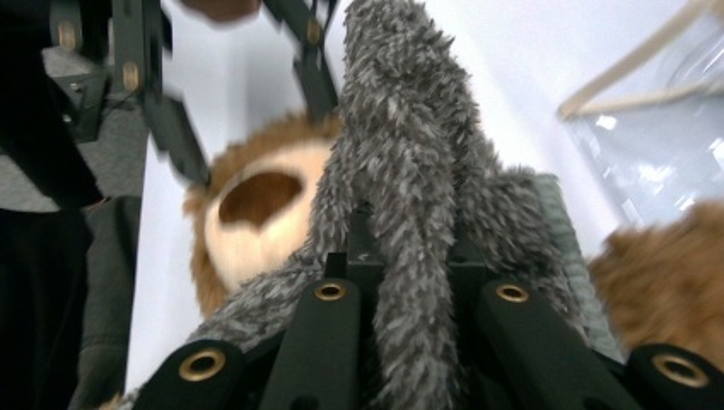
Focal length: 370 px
From where the picture was taken, the grey cloth @ (x=402, y=128) is about 9 cm away.
Of the spot at (x=274, y=308) and the spot at (x=313, y=57), the more remote from the camera is the spot at (x=313, y=57).
Of the spot at (x=28, y=28) and the spot at (x=436, y=209), the camera is farther from the spot at (x=28, y=28).
